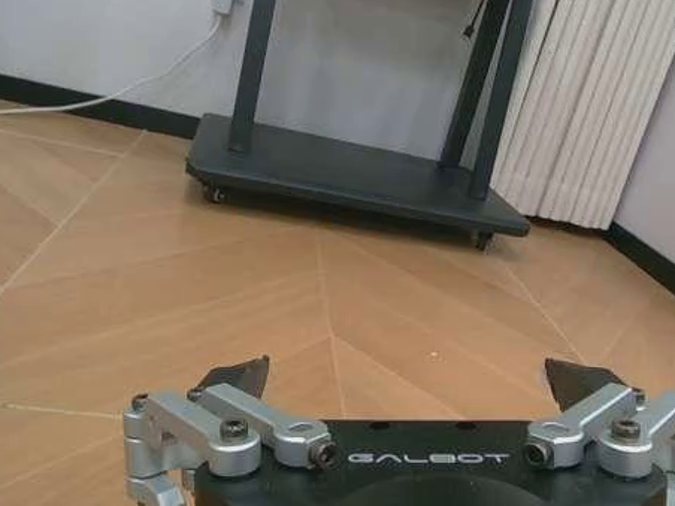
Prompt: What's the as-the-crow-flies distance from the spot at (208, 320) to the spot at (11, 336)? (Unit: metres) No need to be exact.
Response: Estimated: 0.22 m.

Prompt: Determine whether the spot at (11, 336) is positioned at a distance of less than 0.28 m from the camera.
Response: no

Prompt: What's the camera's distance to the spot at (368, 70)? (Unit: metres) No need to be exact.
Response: That's 1.47 m.

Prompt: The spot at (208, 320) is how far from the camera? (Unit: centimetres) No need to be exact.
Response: It's about 77 cm away.

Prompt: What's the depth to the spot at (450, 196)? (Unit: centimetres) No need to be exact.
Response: Its depth is about 126 cm.

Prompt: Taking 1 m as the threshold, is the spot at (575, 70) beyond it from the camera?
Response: yes

